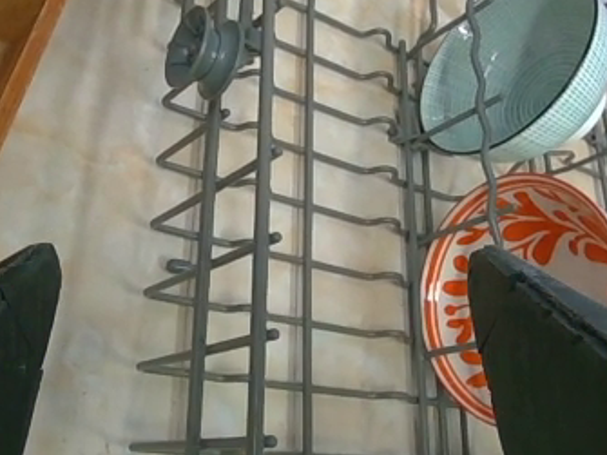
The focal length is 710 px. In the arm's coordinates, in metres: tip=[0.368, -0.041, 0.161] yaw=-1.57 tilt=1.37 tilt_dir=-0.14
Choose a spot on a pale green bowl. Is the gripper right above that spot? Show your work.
Pale green bowl: pixel (546, 37)
Where the gripper would land: (51, 370)
Offset right in the image ~ 0.227 m
Offset up in the image ~ 0.191 m
Image right, in the arm's axes = (cos(yaw), sin(yaw)) = (cos(-1.57), sin(-1.57)) = (0.001, -1.000)
Image up, in the arm's axes = (-sin(yaw), cos(yaw)) = (1.000, 0.001)
Move = offset right * image right + offset up * image up = 0.227 * (0.001, -1.000) + 0.191 * (1.000, 0.001) = (0.191, -0.227) m
New position = tip + move = (0.368, -0.041) + (0.191, -0.227) = (0.559, -0.268) m
Length of the move = sqrt(0.191**2 + (-0.227)**2) = 0.297 m
Lined up (within 0.02 m)? 0.297 >= 0.02, so no
